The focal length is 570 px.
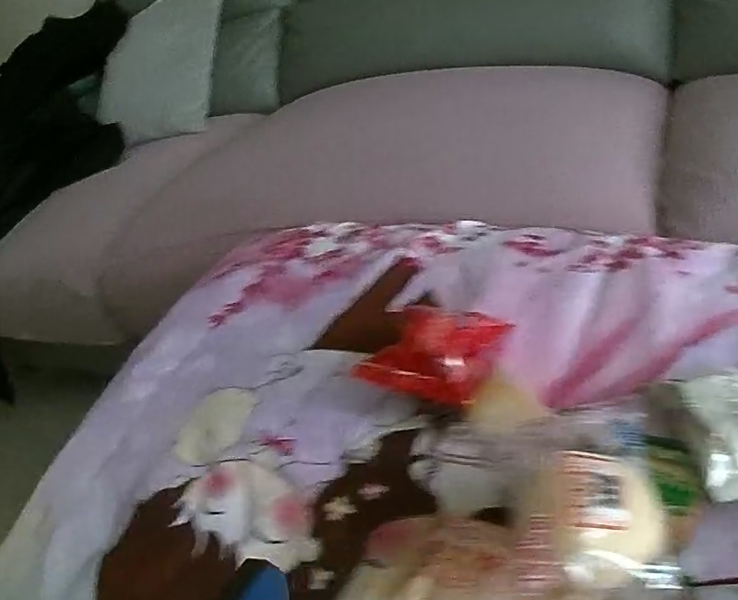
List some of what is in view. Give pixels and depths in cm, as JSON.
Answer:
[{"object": "round cream bun", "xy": [598, 520], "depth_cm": 17.9}, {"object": "white-green sachet", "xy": [737, 439], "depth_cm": 21.8}, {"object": "bright red crinkled packet", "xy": [438, 352], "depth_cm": 29.6}]

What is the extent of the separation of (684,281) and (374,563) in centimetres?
27.7

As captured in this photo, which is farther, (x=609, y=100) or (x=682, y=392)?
(x=609, y=100)

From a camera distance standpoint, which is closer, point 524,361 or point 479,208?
point 524,361

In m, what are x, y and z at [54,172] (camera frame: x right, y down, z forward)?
(-0.741, -0.321, 1.154)

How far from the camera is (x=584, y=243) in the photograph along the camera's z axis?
41.8 cm

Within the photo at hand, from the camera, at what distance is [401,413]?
32.5 cm

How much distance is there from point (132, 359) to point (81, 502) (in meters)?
0.149

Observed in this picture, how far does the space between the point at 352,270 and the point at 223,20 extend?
1.052 metres

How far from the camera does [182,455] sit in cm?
35.1

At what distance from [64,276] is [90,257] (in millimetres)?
79

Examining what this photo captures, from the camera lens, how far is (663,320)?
0.326 m

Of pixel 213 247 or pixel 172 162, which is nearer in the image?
pixel 213 247

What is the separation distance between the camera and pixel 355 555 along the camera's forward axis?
0.267m

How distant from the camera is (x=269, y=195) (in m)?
0.697

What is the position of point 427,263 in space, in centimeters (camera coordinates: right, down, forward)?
(4.6, -2.9, 44.8)

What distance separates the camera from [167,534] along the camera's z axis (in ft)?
0.996

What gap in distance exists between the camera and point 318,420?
33.7 cm
